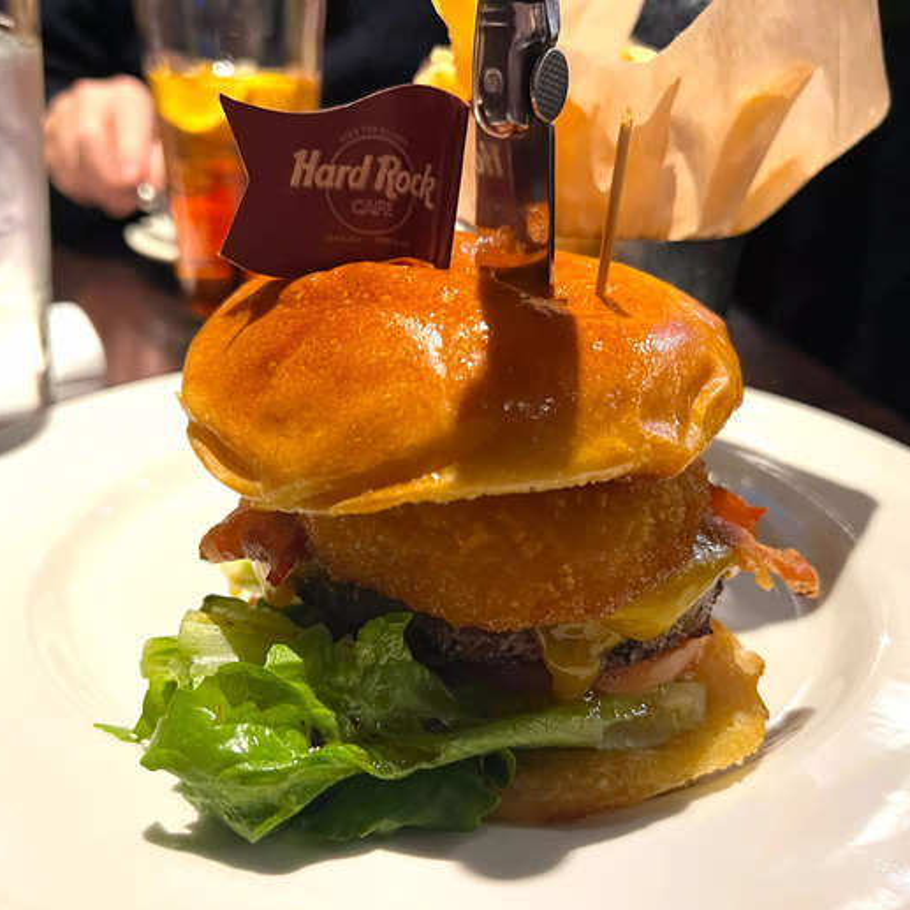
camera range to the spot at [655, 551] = 361 millimetres
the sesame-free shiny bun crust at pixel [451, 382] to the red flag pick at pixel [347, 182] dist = 55 millimetres
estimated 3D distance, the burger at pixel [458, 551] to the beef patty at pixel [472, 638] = 24 millimetres
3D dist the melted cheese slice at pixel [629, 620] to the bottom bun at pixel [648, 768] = 31 millimetres
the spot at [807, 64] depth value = 425 millimetres
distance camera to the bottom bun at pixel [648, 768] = 353 millimetres
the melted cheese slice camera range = 361 millimetres
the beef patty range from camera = 363 millimetres
